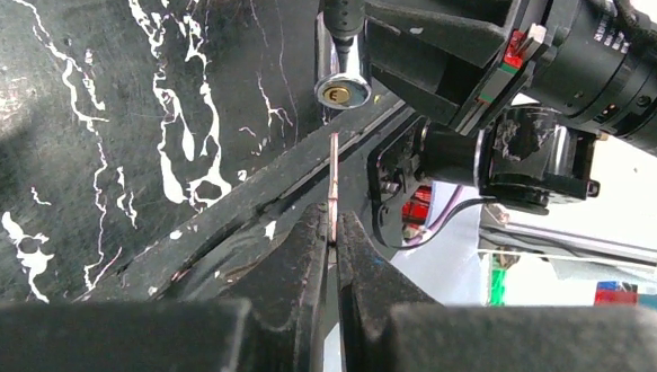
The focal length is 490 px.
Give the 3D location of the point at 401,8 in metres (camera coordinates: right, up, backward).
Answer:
(0.031, 0.075, -0.202)

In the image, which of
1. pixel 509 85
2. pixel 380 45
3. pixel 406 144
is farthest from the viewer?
pixel 406 144

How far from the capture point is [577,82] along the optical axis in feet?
0.726

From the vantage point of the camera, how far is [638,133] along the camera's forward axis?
9.02 inches

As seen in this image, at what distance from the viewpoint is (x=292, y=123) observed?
0.293 m

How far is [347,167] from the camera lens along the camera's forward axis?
36.5 cm

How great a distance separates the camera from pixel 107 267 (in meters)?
0.199

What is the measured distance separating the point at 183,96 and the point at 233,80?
3.4 cm

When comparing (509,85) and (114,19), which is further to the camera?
(509,85)

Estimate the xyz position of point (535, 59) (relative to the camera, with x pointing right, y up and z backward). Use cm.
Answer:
(8.7, 5.3, -19.8)

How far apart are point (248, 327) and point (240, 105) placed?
0.725 ft

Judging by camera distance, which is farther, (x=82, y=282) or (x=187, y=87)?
(x=187, y=87)

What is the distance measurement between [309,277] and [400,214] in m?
0.370

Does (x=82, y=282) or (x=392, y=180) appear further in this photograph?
(x=392, y=180)

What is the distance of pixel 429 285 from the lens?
1.907 ft

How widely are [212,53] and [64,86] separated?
0.074m

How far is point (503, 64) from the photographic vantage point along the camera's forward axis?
0.200 meters

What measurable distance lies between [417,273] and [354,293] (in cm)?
46.8

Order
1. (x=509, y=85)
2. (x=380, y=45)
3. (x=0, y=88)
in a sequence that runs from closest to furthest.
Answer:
(x=0, y=88) → (x=509, y=85) → (x=380, y=45)

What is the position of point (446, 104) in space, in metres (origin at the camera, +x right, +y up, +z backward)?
(0.058, 0.040, -0.237)

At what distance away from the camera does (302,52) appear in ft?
0.949

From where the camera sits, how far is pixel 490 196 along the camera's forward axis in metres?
0.422

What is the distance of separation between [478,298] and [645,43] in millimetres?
674
